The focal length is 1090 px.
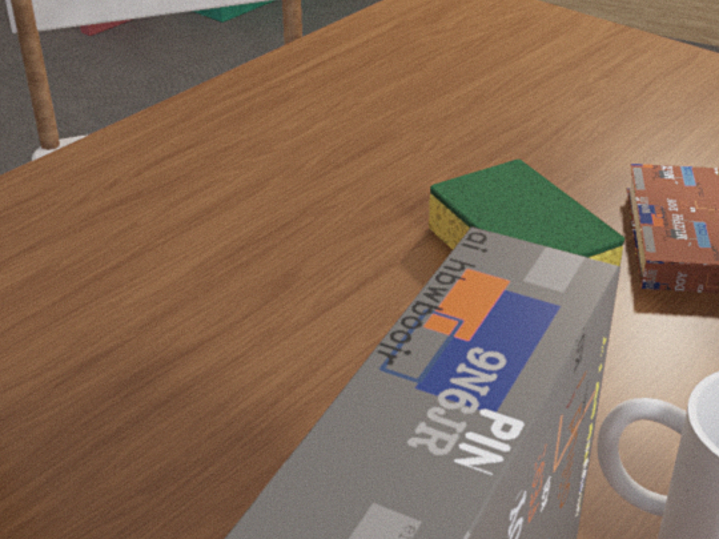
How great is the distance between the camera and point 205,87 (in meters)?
0.921

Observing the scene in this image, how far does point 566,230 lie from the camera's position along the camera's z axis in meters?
0.677

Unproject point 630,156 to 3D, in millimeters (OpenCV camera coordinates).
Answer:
(204, -85, 820)

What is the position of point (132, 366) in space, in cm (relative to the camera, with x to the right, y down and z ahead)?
(-13.1, 5.6, 63.0)

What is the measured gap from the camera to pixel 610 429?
49.5cm

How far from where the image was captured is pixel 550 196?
71.0cm

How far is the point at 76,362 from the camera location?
0.633 metres

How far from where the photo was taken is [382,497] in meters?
0.295

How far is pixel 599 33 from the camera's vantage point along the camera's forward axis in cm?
100.1

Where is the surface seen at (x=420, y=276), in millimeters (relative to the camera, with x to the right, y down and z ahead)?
(39, 4, 699)

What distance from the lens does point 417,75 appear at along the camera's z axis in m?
0.936

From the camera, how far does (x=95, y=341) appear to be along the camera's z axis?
25.53 inches
